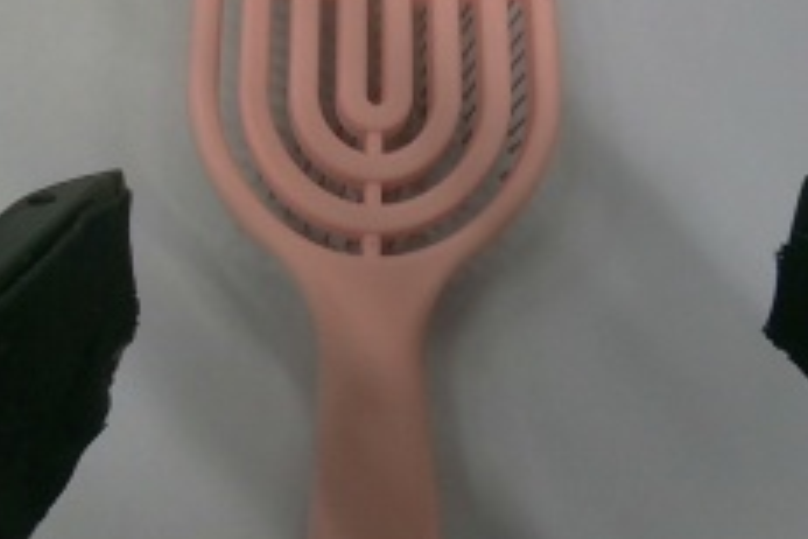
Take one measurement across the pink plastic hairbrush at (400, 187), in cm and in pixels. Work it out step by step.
Physical size ≈ 6.0 cm
Opposite edges: (218, 187), (533, 187)
Apparent size = 533 - 218 = 315 px
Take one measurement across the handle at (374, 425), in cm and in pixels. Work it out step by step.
Physical size ≈ 2.0 cm
Opposite edges: (321, 426), (430, 424)
Apparent size = √((430 - 321)² + (426 - 424)²) = 109 px
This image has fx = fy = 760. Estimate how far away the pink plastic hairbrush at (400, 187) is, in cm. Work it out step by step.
Distance from the camera = focal length · physical size / apparent size = 760 · 6.0 / 315 = 14.5 cm
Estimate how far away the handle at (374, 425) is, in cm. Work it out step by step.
Distance from the camera = focal length · physical size / apparent size = 760 · 2.0 / 109 = 13.9 cm
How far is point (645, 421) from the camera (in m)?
0.169
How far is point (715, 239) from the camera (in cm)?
18.4
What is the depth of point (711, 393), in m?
0.173
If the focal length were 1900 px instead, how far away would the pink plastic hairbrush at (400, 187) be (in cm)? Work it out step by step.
Distance from the camera = focal length · physical size / apparent size = 1900 · 6.0 / 315 = 36.2 cm
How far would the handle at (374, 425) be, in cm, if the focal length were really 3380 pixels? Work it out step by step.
Distance from the camera = focal length · physical size / apparent size = 3380 · 2.0 / 109 = 62.0 cm
